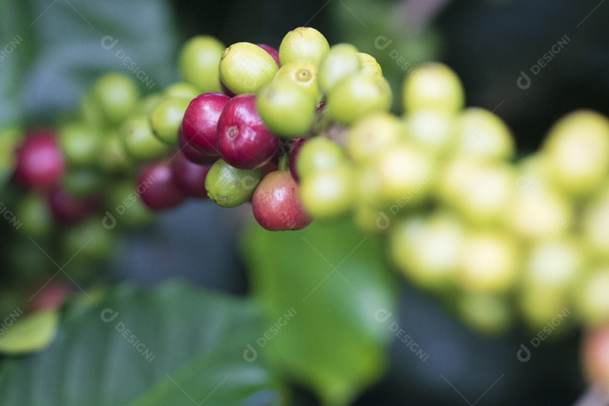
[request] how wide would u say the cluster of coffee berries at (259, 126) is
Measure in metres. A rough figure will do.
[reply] 0.04 meters or so.
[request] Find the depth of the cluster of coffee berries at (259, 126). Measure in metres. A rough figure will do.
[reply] Depth: 0.21 meters.
